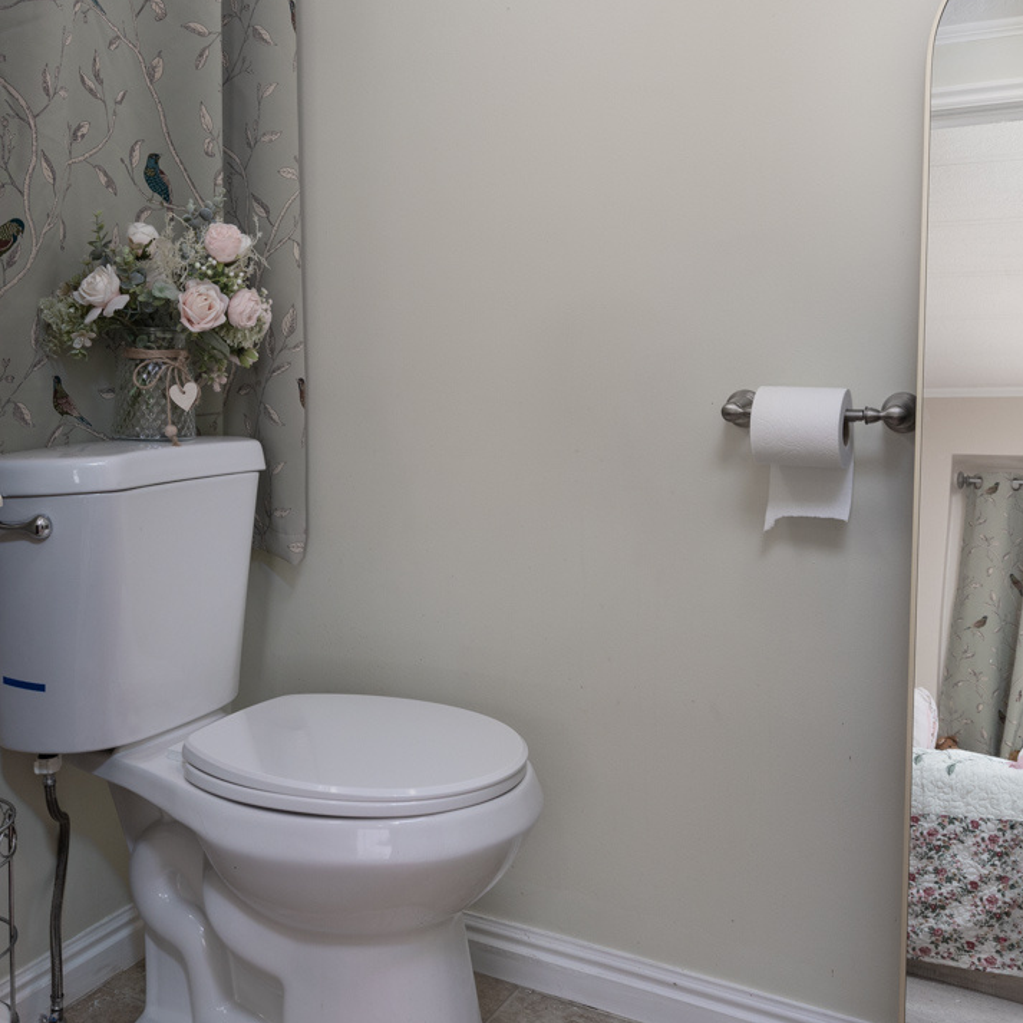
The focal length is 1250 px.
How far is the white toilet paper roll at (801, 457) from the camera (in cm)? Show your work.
Opposite edges: (771, 385), (771, 529)
Physical size ≈ 19.5 cm
Size in pixels = 529 − 385 = 144 px
Depth = focal length × physical size ÷ size in pixels = 1250 × 19.5 ÷ 144 = 169.3 cm
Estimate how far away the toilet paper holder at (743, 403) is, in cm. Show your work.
Opposite edges: (720, 410), (915, 414)
Physical size ≈ 25.8 cm
Size in pixels = √((915 − 720)² + (414 − 410)²) = 195 px
Depth = focal length × physical size ÷ size in pixels = 1250 × 25.8 ÷ 195 = 165.4 cm
